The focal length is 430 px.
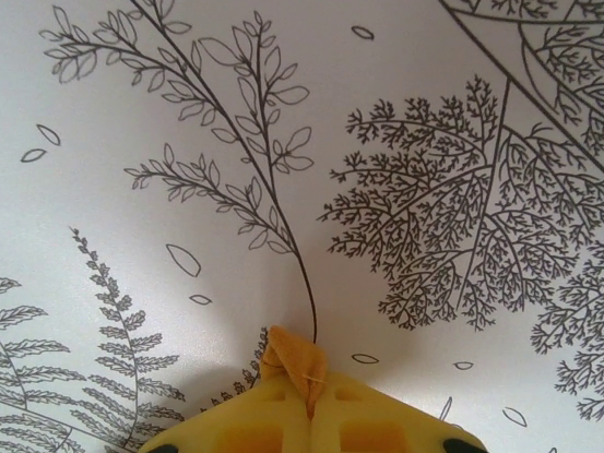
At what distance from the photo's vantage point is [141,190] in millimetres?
82

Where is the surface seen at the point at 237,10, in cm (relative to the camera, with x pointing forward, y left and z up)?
(7.2, 1.1, 3.6)

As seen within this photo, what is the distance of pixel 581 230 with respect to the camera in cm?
8.1

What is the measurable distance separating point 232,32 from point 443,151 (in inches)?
1.68

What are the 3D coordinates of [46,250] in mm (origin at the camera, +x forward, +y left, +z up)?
(86, 52, -5)

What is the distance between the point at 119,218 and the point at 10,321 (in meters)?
0.037

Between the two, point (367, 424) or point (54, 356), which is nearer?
point (367, 424)

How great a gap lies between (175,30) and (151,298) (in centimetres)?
5.2

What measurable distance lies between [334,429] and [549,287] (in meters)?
0.052

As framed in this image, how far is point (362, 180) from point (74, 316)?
0.067 m

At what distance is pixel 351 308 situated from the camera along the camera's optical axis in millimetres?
88

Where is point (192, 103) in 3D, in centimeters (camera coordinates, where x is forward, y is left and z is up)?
(7.7, 2.0, 2.2)

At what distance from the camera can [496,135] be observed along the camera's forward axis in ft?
0.251

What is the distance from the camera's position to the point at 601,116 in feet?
0.245

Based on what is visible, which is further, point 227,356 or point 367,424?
point 227,356

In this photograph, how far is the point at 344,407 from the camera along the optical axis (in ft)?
0.242

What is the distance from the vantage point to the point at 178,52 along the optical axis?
0.243 feet

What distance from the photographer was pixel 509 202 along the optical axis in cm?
8.0

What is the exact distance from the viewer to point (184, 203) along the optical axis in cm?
8.2
